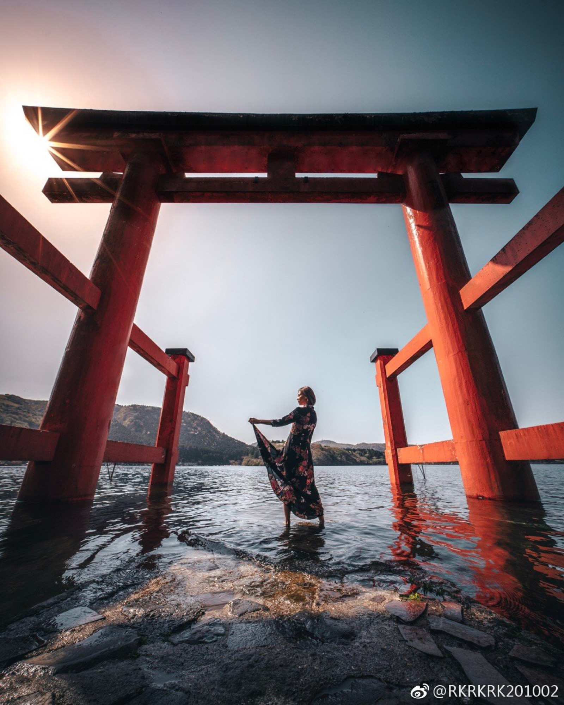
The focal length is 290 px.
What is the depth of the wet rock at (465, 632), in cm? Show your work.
Edges: (428, 620), (495, 643)
Actual size ~ 31.6 cm
Size in pixels = sqrt((495 - 428)**2 + (643 - 620)**2) = 71 px
Distance = focal length * actual size / size in pixels = 290 * 31.6 / 71 = 129.1 cm
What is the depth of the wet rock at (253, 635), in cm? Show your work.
Edges: (227, 639), (273, 637)
Actual size ~ 21.0 cm
Size in pixels = sqrt((273 - 227)**2 + (639 - 637)**2) = 46 px
Distance = focal length * actual size / size in pixels = 290 * 21.0 / 46 = 132.4 cm
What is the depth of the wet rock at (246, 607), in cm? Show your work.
Edges: (231, 612), (263, 604)
Actual size ~ 17.9 cm
Size in pixels = sqrt((263 - 231)**2 + (612 - 604)**2) = 33 px
Distance = focal length * actual size / size in pixels = 290 * 17.9 / 33 = 157.3 cm
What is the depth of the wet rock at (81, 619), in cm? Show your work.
Edges: (57, 628), (102, 615)
Actual size ~ 23.0 cm
Size in pixels = sqrt((102 - 57)**2 + (628 - 615)**2) = 47 px
Distance = focal length * actual size / size in pixels = 290 * 23.0 / 47 = 141.9 cm
